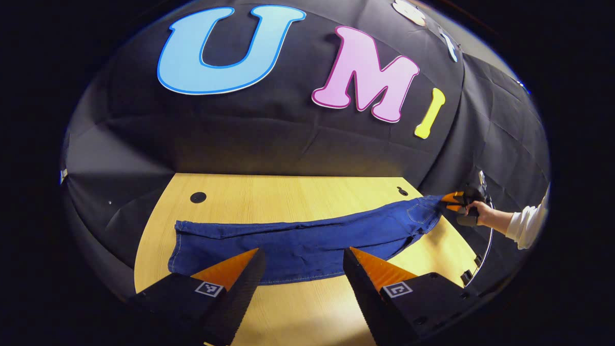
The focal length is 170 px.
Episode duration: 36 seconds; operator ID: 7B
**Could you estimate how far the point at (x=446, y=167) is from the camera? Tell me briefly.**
Roughly 29.8in from the viewpoint.

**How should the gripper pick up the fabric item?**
Pinch it firmly by an edge

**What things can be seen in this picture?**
There is a wooden table, a dark blue garment, black and orange grippers, a person's hand, black cloth and colorful letters.

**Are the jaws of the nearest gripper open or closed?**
The jaws are open, with a gap between them.

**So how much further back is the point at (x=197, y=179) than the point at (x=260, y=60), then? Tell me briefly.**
Looks like 8.0in.

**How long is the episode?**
The episode lasts 36 seconds.

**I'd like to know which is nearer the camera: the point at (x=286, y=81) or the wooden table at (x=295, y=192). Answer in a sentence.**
The closer one is the point at (x=286, y=81).

